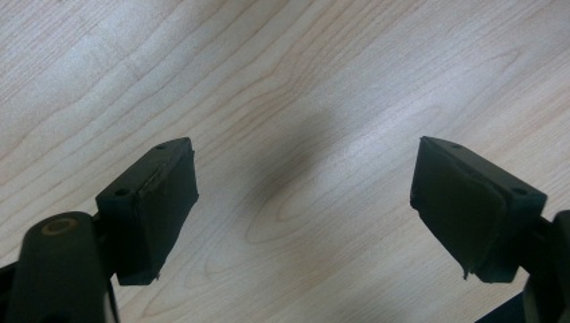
Operator: depth from camera for the spot at pixel (191, 306)
Robot: Around 16.8 cm
Operator: What's the straight distance from the spot at pixel (281, 27) over to the spot at pixel (102, 257)?
Robot: Around 12.2 cm
Operator: Q: distance between the spot at pixel (316, 253) and the spot at pixel (480, 211)?
Robot: Around 10.5 cm
Operator: How far is the spot at pixel (191, 306) located from the spot at pixel (538, 277)?
Robot: Around 16.2 cm
Operator: Which one is more distant from the lens: the spot at pixel (102, 257) or the spot at pixel (281, 27)?
Robot: The spot at pixel (281, 27)
Operator: I'm trying to figure out if the spot at pixel (538, 277) or the spot at pixel (316, 253) is closer to the camera. Which?
Robot: The spot at pixel (538, 277)
